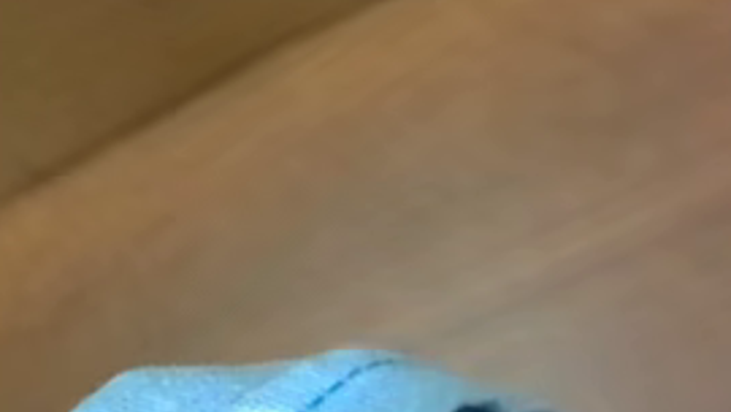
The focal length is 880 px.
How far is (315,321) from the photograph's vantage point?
1.324ft

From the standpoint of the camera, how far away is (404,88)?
1.442ft

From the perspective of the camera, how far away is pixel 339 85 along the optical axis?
447mm

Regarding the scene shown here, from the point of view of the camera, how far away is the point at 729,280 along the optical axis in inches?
15.09

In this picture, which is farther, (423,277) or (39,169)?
(39,169)

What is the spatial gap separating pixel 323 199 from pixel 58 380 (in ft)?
0.51

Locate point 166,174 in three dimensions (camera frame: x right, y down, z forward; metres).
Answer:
(-0.102, -0.016, 0.445)

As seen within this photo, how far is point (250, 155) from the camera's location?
44.0 centimetres

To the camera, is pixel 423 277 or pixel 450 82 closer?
pixel 423 277

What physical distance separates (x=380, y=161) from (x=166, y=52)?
11.4cm

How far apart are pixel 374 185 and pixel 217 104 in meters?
0.10

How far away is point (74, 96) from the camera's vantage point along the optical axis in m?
0.40

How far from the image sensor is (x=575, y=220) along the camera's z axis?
0.40m

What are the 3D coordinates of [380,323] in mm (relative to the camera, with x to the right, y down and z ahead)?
(5, 51, 398)

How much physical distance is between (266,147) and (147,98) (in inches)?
2.56

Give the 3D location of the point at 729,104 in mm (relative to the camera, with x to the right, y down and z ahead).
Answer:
(150, -44, 410)

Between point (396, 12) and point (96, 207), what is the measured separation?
185 millimetres

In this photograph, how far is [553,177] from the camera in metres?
0.41

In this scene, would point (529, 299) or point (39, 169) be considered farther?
point (39, 169)

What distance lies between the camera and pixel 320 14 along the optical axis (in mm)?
445
